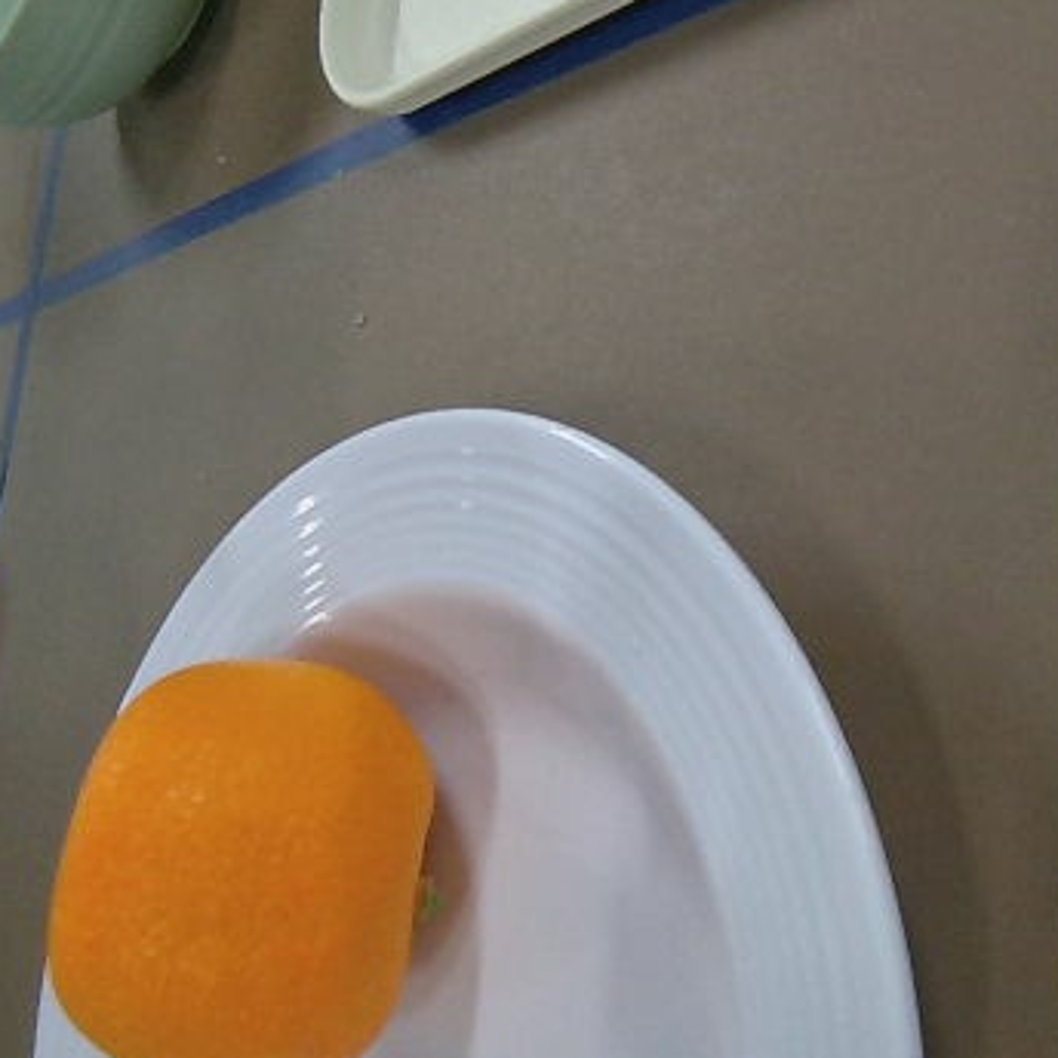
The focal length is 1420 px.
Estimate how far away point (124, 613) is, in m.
0.395
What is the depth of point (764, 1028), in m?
0.179
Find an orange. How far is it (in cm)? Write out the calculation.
Position in the image: (244, 850)
Endpoints: (64, 847), (413, 903)
Span in the image = √((413 − 64)² + (903 − 847)²) = 353 px
Physical span ≈ 5.9 cm
Depth = focal length × physical span ÷ span in the image = 1420 × 5.9 ÷ 353 = 23.7 cm
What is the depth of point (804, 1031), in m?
0.172
